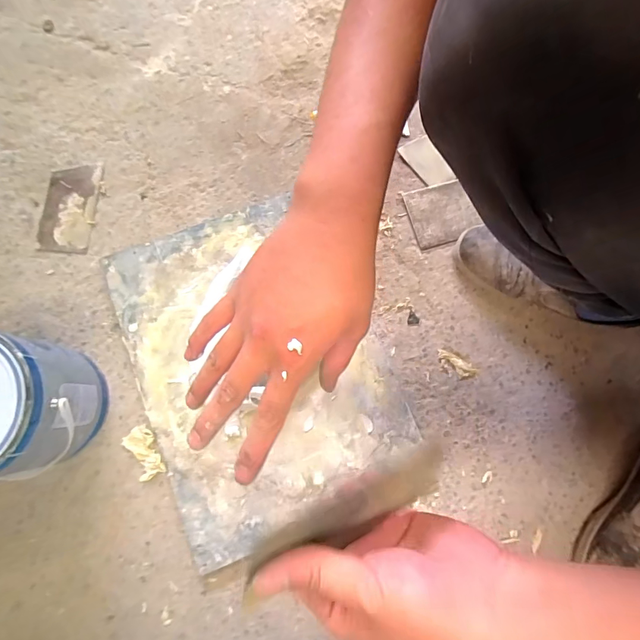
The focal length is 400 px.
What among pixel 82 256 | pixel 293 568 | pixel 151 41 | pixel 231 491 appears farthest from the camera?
pixel 151 41

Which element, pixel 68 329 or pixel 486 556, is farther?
pixel 68 329

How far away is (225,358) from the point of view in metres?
0.282

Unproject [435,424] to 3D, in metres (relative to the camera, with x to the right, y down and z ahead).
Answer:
(0.160, 0.146, 0.555)

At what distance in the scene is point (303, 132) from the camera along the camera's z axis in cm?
61.8

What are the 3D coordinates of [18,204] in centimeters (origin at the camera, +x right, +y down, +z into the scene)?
(-44.7, -17.1, 59.3)

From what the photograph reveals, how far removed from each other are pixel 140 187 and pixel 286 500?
49.9 cm

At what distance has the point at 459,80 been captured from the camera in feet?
0.694

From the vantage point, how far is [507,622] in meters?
0.199

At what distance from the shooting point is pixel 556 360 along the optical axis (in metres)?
0.576

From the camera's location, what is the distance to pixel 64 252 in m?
0.582

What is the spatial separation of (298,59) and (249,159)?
0.195 m

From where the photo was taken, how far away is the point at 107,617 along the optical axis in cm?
49.9

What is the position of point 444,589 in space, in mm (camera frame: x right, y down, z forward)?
(64, 137, 204)

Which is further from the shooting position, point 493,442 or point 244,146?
point 244,146

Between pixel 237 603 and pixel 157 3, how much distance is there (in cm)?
90.8

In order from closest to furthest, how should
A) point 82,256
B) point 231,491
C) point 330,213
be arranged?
point 330,213 → point 231,491 → point 82,256

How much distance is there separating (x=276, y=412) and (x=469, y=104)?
0.693 ft

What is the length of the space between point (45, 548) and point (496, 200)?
64.0cm

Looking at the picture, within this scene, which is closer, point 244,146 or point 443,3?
point 443,3

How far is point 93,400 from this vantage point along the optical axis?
1.667 ft

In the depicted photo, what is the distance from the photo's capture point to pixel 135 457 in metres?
0.533

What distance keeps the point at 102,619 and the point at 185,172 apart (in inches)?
24.13
